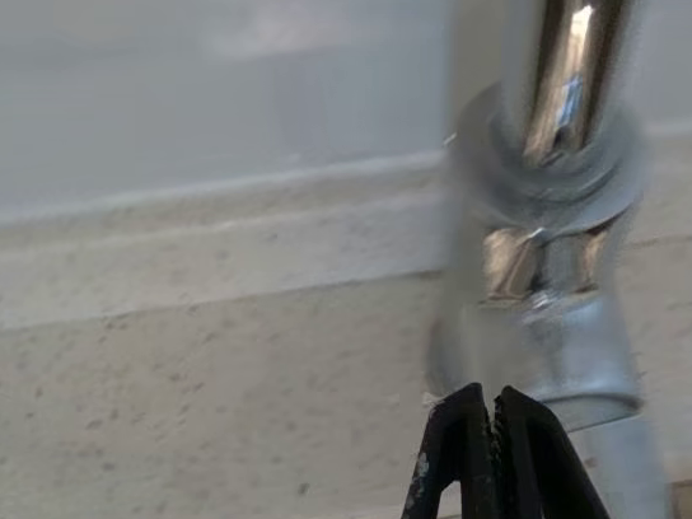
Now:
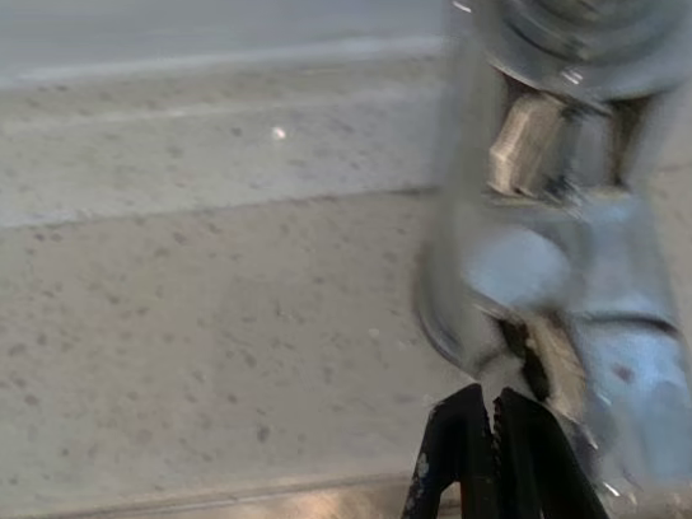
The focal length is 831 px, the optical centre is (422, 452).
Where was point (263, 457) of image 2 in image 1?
[304, 508]
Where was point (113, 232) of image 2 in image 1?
[170, 318]
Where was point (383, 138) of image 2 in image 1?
[397, 232]
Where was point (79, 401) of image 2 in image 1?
[147, 465]
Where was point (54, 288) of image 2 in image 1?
[122, 369]
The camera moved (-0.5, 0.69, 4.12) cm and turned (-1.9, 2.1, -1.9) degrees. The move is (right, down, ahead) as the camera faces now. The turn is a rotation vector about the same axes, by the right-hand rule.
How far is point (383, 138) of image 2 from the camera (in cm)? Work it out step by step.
Same point in image 1: (397, 232)
Lens distortion: small
Corrected for the turn = (397, 232) rotated by (1.9, -2.1, 1.9) degrees = (374, 201)
Disparity in y = 201 - 138 = 63 px
Pixels from centre = 201 - 452 = -251 px
Depth = (focal length · move down - pixels from centre · move ahead) / disparity = (831 · 0.69 - (-251) · 4.12) / 63 = (573.39 - (-1034.12)) / 63 = 1607.51 / 63 = 25.5 cm
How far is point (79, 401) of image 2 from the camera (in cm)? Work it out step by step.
Same point in image 1: (147, 465)
Lens distortion: small
Corrected for the turn = (147, 465) rotated by (1.9, -2.1, 1.9) degrees = (113, 428)
Disparity in x = 113 - 79 = 34 px
Pixels from centre = 113 - 422 = -309 px
Depth = (focal length · move right - pixels from centre · move ahead) / disparity = (831 · (-0.5) - (-309) · 4.12) / 34 = (-415.5 - (-1273.08)) / 34 = 857.58 / 34 = 25.2 cm
